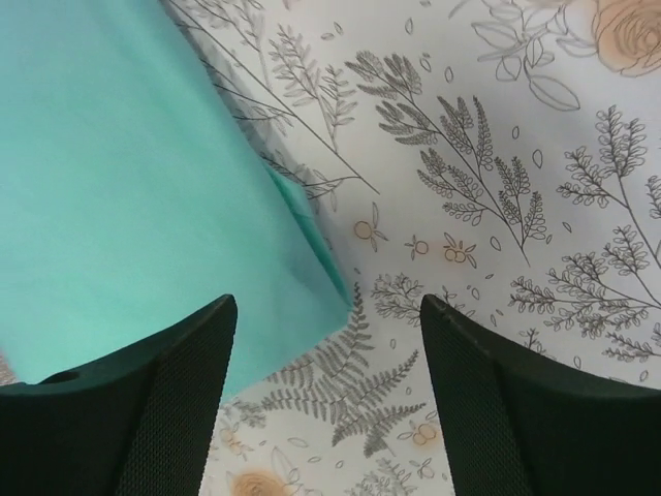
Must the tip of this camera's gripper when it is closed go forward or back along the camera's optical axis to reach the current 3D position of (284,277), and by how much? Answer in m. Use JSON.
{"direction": "forward", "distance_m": 0.043}

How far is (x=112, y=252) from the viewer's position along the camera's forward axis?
0.668 feet

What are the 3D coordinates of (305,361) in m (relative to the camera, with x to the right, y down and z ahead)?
(-0.014, 0.058, 0.216)

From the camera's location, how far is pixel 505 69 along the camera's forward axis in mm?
152

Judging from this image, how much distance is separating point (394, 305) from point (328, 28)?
0.12 metres

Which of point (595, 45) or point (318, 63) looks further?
point (318, 63)

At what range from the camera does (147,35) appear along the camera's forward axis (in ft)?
0.59

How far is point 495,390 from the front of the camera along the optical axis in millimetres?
83

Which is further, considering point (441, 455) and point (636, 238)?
point (441, 455)

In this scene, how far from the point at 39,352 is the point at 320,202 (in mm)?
187

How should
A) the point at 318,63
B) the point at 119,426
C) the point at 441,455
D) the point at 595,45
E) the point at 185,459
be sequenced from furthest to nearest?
the point at 441,455, the point at 318,63, the point at 595,45, the point at 185,459, the point at 119,426

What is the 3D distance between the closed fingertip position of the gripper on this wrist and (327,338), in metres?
0.06

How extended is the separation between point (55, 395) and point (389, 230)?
14.5cm

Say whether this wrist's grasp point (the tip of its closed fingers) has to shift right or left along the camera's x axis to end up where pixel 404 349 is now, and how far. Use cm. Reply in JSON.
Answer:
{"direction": "right", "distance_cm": 3.7}

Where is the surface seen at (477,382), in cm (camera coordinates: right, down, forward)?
(3.4, 3.0, 9.4)

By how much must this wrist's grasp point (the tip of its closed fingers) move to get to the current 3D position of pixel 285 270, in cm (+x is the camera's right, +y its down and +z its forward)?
(-2.0, -1.1, 4.2)

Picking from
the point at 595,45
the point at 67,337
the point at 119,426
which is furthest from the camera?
the point at 67,337

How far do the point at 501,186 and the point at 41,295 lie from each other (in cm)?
24.2

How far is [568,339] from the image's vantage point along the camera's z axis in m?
0.17

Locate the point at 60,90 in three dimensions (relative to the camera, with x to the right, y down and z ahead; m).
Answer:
(-0.132, -0.079, 0.195)

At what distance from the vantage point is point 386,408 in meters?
0.21

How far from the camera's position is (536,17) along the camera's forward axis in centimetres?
14.4

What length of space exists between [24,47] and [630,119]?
0.874ft

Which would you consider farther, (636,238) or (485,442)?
(636,238)

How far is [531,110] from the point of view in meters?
0.15

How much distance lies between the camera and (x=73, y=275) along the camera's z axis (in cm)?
21.3
